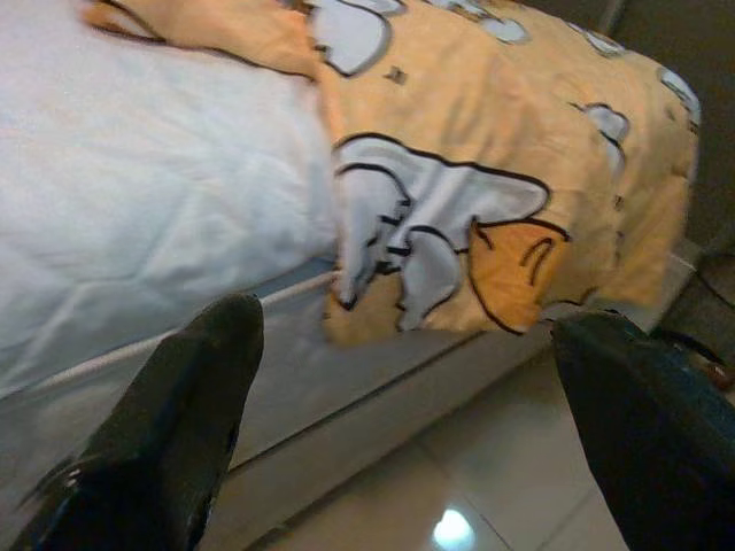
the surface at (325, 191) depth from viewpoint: 40.3cm
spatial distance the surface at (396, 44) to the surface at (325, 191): 19.1cm
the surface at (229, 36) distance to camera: 48.2cm
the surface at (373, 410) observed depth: 68.0cm
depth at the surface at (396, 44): 47.4cm
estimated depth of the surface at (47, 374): 30.4cm
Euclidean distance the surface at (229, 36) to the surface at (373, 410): 51.1cm
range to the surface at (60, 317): 29.5cm
